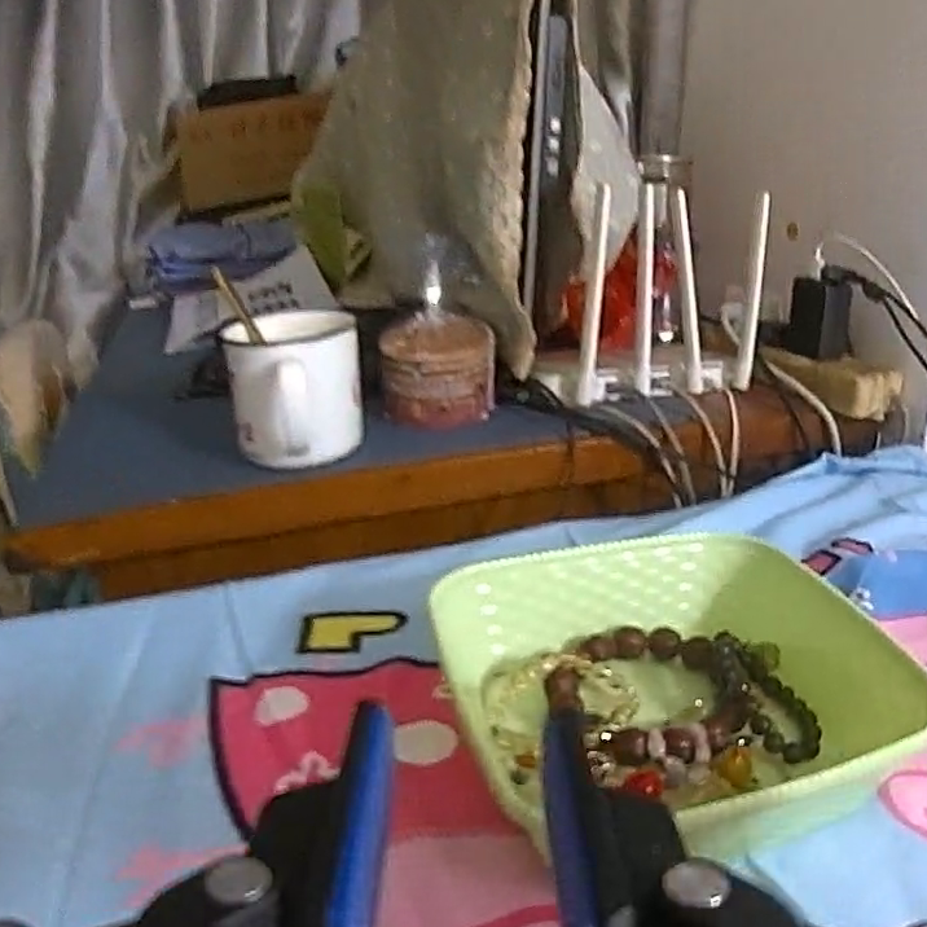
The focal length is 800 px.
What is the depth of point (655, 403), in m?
0.591
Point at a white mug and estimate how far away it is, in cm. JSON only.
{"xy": [291, 383], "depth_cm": 47.0}
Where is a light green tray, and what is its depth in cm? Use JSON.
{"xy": [868, 655], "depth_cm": 29.6}
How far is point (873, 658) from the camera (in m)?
0.293
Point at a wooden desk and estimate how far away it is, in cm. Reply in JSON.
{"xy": [324, 493], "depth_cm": 50.1}
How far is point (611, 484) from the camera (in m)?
0.555
